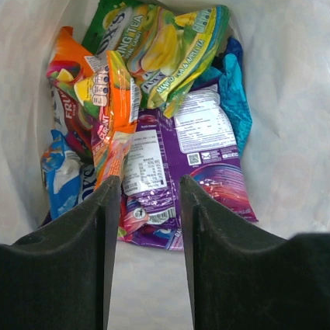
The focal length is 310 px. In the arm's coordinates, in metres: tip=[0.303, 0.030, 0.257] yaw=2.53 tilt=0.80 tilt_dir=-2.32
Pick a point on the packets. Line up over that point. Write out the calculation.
Packets: at (162, 105)
Going straight down, the gripper lands at: (131, 149)
Offset right in the picture ≈ 0.029 m
Offset up in the picture ≈ 0.042 m
Picture right, in the arm's axes = (cos(yaw), sin(yaw)) = (cos(2.53), sin(2.53)) = (-0.819, 0.574)
Picture up, in the arm's axes = (-sin(yaw), cos(yaw)) = (-0.574, -0.819)
Move = offset right · picture right + offset up · picture up = 0.029 · (-0.819, 0.574) + 0.042 · (-0.574, -0.819) = (-0.048, -0.018) m
Goal = tip + move = (0.303, 0.030) + (-0.048, -0.018) = (0.255, 0.012) m
Distance to move = √((-0.048)² + (-0.018)²) = 0.051 m
Already lined up (within 0.02 m)? 0.051 ≥ 0.02, so no
